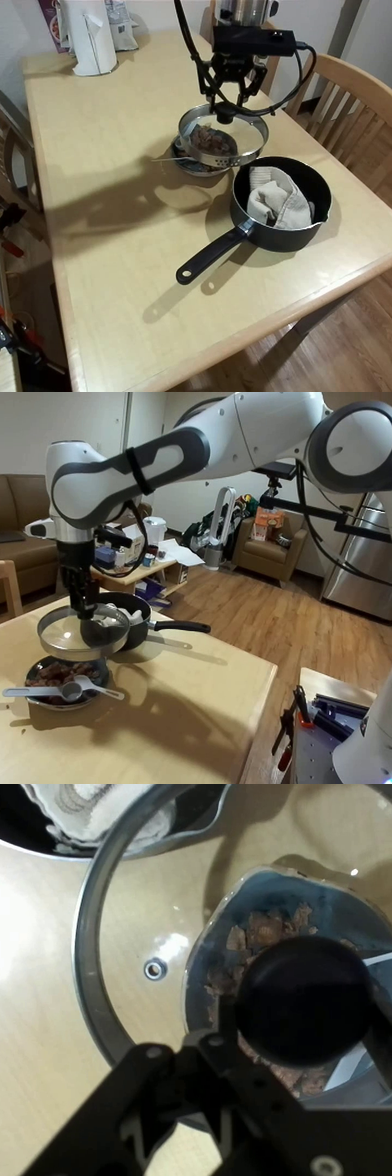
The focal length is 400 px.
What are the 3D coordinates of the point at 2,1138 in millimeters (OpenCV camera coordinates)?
(-175, 144, 381)

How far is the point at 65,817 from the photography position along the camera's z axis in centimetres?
26.0

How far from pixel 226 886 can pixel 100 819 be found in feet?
0.362

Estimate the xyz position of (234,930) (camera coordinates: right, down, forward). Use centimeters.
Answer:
(3.1, -3.9, 31.8)

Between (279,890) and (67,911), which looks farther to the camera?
(67,911)

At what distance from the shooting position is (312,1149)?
7.1cm

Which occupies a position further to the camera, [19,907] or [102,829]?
[19,907]

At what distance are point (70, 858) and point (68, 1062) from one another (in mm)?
179

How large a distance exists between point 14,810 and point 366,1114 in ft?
0.923

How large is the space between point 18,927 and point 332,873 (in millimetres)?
256

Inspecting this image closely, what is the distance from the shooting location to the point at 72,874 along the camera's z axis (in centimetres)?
31.7

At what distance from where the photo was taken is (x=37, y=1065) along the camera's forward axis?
0.361 m

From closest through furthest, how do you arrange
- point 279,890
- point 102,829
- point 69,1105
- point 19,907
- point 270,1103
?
point 270,1103
point 102,829
point 279,890
point 19,907
point 69,1105

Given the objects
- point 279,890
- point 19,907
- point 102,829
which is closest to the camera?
point 102,829

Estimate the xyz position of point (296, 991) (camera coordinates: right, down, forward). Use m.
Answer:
(0.040, 0.005, 0.156)

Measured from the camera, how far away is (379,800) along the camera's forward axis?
12.11 inches

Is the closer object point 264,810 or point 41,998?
point 264,810

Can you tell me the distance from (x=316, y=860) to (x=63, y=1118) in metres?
0.319

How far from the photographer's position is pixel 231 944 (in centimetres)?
32.0

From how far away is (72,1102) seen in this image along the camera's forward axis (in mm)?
372

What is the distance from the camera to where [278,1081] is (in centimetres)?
9.5

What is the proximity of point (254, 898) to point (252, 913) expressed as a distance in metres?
0.017

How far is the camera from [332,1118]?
0.089 m
